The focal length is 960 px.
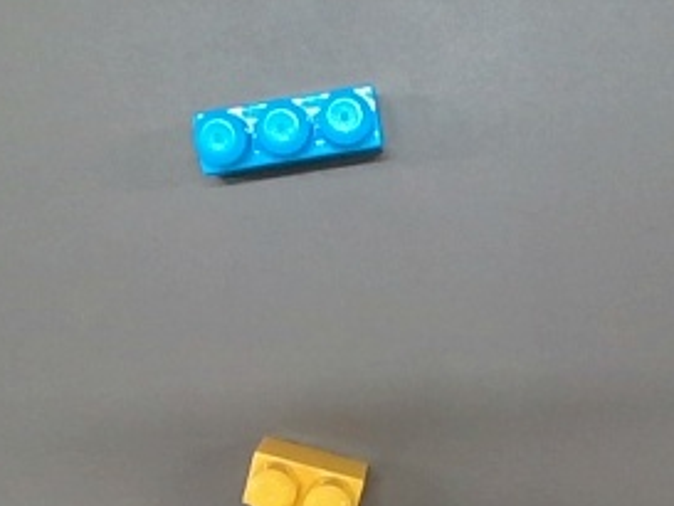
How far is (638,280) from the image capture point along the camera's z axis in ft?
1.74

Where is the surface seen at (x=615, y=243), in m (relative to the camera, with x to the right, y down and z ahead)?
(0.154, -0.005, 0.529)

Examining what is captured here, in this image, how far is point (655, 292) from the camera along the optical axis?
1.735ft

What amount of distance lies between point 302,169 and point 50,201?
14.2 cm

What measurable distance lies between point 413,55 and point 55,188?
210mm

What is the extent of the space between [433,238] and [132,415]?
201 mm

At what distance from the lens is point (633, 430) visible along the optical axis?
0.53m

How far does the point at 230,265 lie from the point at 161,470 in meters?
0.13

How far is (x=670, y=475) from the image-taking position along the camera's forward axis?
53.3 cm

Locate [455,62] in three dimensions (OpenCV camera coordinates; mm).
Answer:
(64, -100, 530)

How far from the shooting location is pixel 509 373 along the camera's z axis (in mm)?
537

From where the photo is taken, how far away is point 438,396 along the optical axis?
540mm

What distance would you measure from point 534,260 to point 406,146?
94 millimetres

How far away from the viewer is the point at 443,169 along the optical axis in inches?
21.01

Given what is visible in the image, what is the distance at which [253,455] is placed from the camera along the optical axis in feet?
1.80

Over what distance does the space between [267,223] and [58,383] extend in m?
0.15

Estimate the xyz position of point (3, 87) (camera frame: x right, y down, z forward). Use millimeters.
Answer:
(-182, -88, 548)

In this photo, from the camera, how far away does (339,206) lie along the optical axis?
53.9 centimetres
